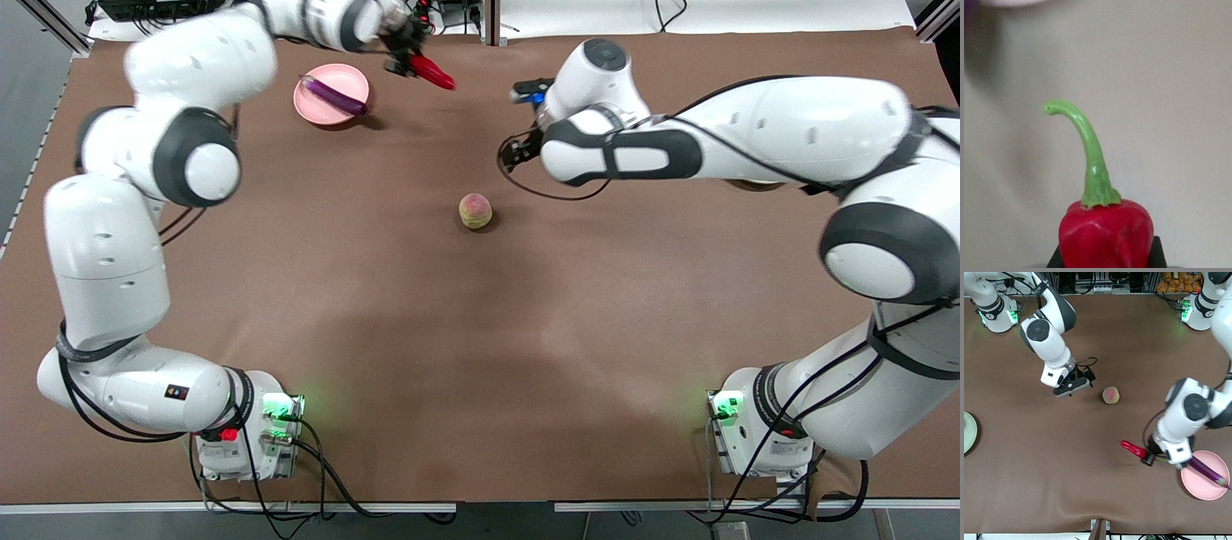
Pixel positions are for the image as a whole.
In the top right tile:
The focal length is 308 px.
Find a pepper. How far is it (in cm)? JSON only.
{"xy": [1106, 260], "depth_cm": 11.7}
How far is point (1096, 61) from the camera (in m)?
0.289
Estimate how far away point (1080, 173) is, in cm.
31.1
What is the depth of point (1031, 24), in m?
0.268
